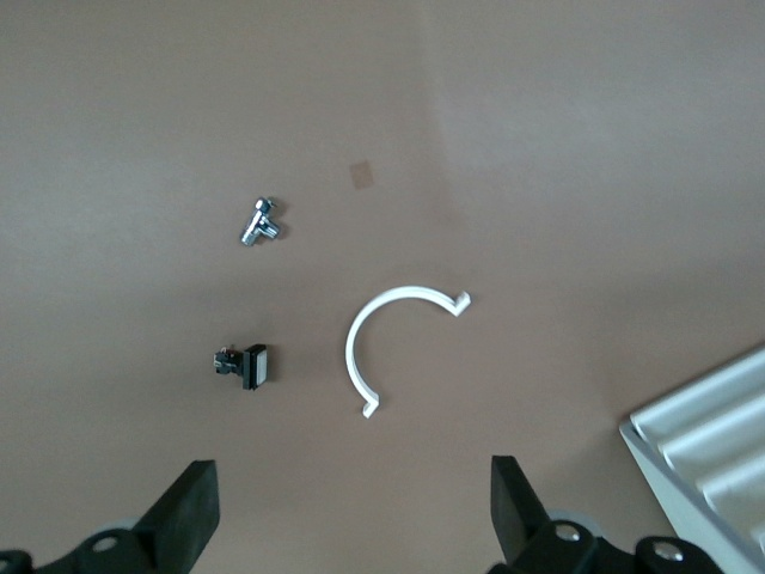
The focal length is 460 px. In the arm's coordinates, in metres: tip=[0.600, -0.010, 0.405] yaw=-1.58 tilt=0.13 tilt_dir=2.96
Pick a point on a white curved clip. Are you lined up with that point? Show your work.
White curved clip: at (410, 292)
Where the gripper would land: (384, 272)
Error right in the image ≈ 0.031 m
Error up in the image ≈ -0.024 m
Image right, in the arm's axes = (cos(yaw), sin(yaw)) = (cos(-1.58), sin(-1.58)) = (-0.009, -1.000)
Image up, in the arm's axes = (-sin(yaw), cos(yaw)) = (1.000, -0.009)
Move = error right × image right + error up × image up = 0.031 × (-0.009, -1.000) + (-0.024) × (1.000, -0.009) = (-0.024, -0.031) m
New position = tip + move = (0.600, -0.010) + (-0.024, -0.031) = (0.576, -0.041) m
Distance to move = √((-0.024)² + (-0.031)²) = 0.039 m
Lined up (within 0.02 m)? 0.039 ≥ 0.02, so no
